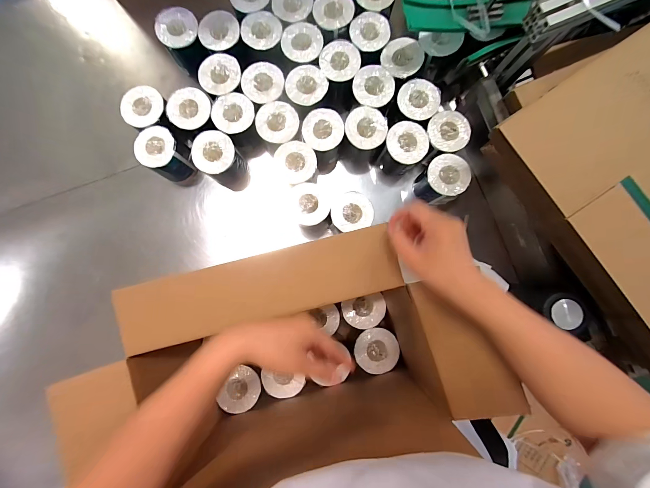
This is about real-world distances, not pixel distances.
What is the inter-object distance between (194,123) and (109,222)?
381mm

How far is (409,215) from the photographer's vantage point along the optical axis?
1.164ft

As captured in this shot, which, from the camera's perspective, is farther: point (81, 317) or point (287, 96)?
point (81, 317)

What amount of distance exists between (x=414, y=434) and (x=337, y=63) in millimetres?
729

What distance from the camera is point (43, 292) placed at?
76.7 centimetres

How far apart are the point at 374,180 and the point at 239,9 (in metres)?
0.493

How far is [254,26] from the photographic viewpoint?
0.647 m

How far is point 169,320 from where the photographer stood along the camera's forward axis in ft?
1.310

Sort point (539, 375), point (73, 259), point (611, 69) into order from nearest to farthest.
point (539, 375)
point (611, 69)
point (73, 259)

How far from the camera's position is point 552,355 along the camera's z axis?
12.09 inches

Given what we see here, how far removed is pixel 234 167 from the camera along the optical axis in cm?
66.1

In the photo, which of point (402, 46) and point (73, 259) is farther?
point (73, 259)

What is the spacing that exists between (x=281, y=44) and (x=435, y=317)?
646 mm

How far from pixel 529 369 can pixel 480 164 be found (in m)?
0.537

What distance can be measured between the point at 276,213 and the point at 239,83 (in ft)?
0.963

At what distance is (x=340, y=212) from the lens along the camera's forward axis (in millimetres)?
632

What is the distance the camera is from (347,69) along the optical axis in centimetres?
64.5

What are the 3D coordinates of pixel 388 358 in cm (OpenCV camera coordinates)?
(13.2, 23.6, 60.5)

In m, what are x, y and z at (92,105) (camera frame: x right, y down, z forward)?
(-0.651, -0.387, 0.819)

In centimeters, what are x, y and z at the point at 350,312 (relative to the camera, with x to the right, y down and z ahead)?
(5.2, 14.2, 60.8)

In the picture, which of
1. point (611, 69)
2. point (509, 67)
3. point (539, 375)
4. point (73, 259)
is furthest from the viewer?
point (73, 259)

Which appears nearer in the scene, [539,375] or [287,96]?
[539,375]

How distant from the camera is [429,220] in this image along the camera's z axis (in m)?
0.336
